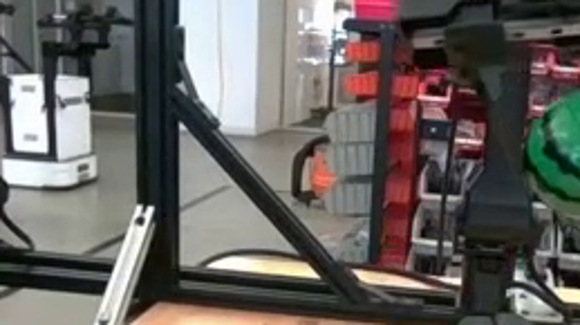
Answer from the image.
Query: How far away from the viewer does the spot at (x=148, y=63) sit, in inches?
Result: 31 inches
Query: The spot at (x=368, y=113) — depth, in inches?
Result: 110 inches
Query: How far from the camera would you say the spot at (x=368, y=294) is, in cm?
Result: 78 centimeters
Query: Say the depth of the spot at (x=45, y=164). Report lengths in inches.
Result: 180 inches
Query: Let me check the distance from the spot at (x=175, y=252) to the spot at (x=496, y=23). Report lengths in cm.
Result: 56 centimeters
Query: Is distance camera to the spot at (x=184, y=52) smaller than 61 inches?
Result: yes
